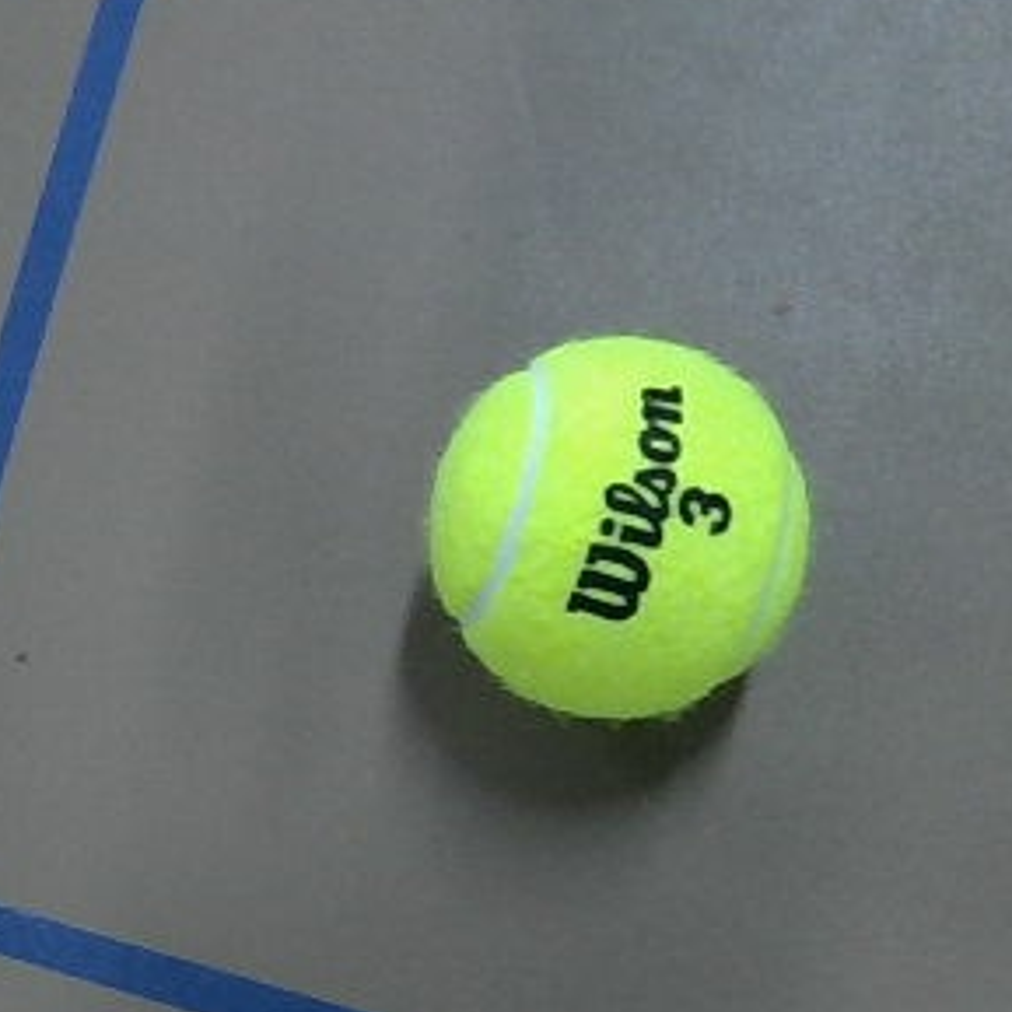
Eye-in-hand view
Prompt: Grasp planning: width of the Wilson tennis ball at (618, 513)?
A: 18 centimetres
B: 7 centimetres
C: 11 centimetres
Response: B

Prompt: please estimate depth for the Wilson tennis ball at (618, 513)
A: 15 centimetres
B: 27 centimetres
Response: B

